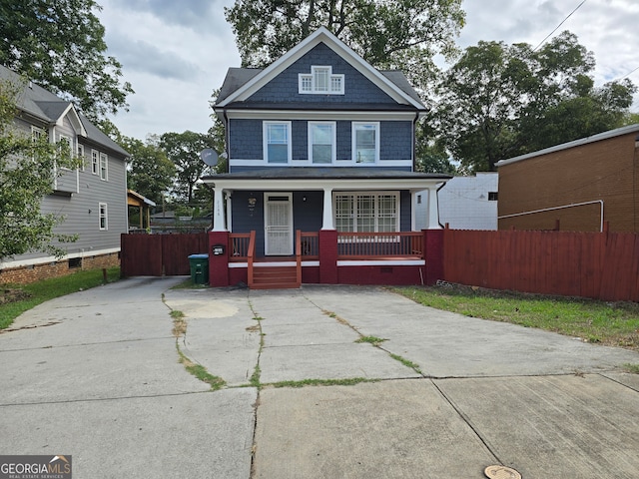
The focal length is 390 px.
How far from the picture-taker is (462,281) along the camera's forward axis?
11.9 meters

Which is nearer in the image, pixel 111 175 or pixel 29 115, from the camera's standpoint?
pixel 29 115

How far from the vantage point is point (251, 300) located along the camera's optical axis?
9.92m

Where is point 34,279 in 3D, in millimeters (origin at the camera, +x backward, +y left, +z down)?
(-15055, 11034, 1565)

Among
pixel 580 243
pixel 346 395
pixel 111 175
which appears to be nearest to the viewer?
pixel 346 395

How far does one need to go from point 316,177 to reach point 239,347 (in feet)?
25.9

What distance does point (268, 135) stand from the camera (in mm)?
15336

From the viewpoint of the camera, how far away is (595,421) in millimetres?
3303

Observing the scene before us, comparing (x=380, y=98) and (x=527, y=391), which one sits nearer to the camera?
(x=527, y=391)

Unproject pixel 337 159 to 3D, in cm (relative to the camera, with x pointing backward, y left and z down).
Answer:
(-1552, -74, -321)

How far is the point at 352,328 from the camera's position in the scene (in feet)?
22.2

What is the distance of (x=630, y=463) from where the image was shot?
2.74 metres

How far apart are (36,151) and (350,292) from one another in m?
9.34

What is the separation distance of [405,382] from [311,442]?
4.83ft

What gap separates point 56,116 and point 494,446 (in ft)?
62.5

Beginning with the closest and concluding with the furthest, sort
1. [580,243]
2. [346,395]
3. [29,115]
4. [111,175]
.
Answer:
[346,395] < [580,243] < [29,115] < [111,175]

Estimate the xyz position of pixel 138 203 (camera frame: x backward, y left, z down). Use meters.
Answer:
(-27.67, 12.89, -2.59)

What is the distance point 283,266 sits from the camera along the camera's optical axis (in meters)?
12.8

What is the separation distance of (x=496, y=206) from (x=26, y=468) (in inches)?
891

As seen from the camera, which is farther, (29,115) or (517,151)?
(517,151)

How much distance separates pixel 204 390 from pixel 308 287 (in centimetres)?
806

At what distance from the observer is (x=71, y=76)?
24750 millimetres
